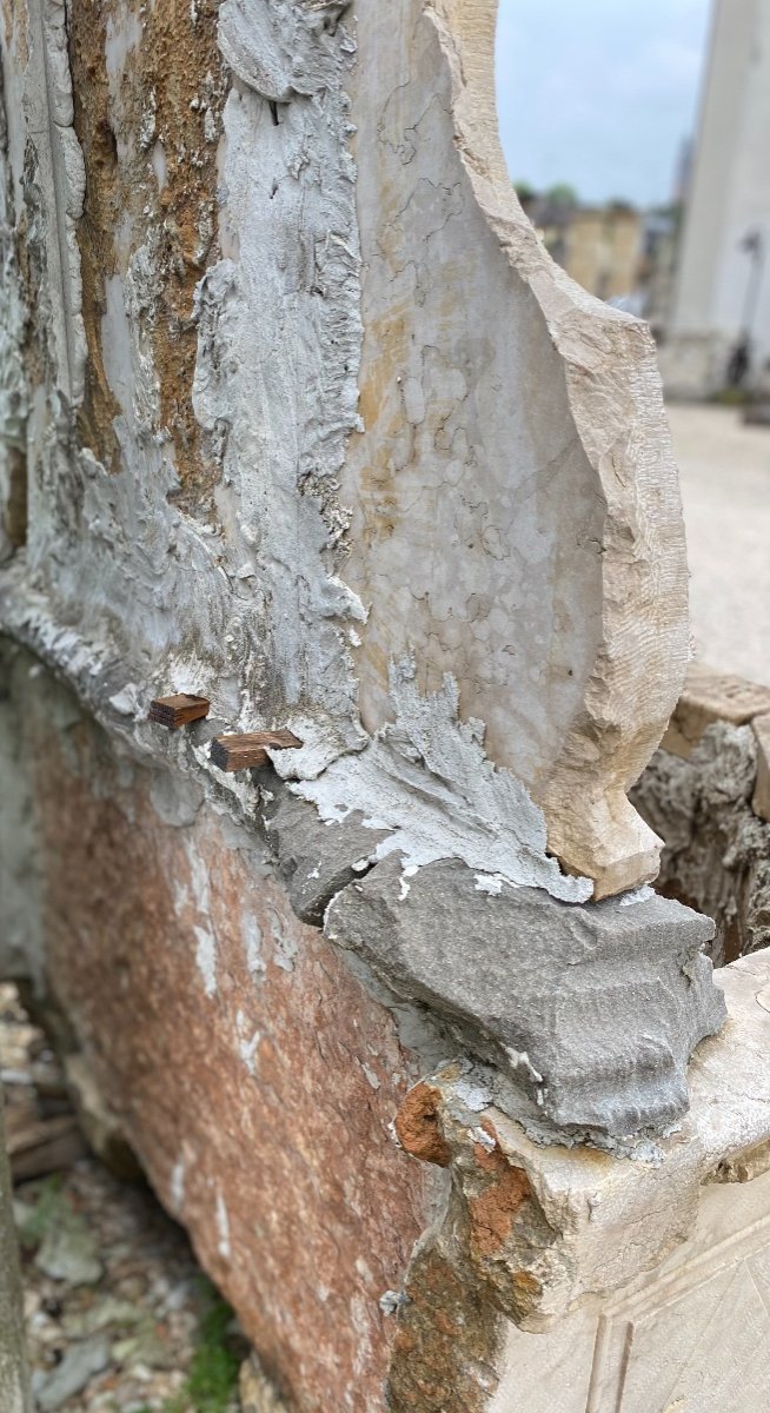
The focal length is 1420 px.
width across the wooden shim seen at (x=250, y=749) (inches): 1.3
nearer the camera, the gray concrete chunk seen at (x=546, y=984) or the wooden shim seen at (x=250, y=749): gray concrete chunk
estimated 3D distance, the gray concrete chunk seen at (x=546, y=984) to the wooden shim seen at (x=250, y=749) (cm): 36.1
